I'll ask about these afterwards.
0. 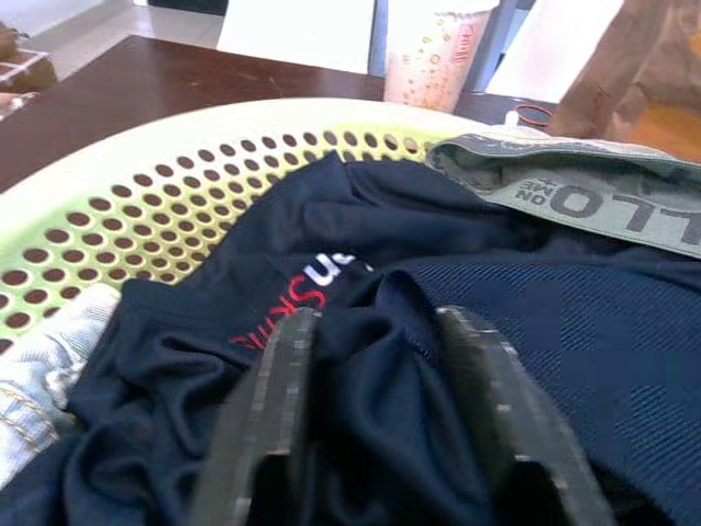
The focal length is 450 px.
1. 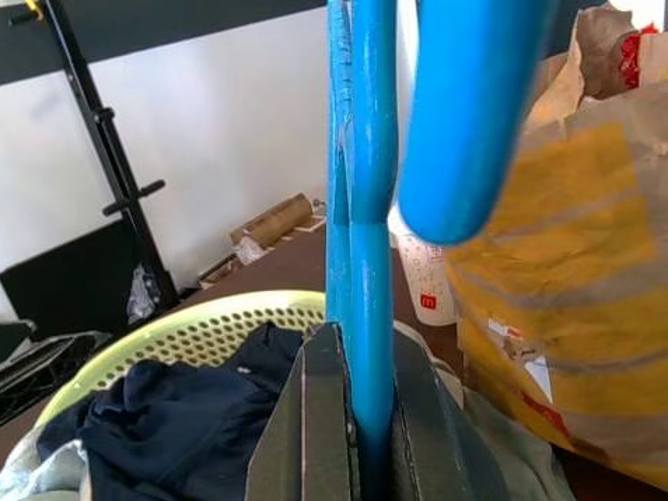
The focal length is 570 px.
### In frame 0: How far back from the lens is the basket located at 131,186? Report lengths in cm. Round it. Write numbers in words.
nineteen centimetres

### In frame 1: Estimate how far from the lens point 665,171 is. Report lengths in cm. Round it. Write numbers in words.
twenty-seven centimetres

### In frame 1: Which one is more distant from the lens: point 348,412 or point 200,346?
point 200,346

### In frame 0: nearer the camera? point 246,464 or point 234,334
point 246,464

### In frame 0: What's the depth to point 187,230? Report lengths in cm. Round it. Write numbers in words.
twenty-one centimetres

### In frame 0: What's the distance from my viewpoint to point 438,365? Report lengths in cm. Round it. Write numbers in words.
ten centimetres

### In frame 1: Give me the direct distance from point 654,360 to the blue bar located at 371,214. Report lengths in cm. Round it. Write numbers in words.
twenty-seven centimetres

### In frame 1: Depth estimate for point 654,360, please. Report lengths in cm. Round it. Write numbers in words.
twenty-nine centimetres

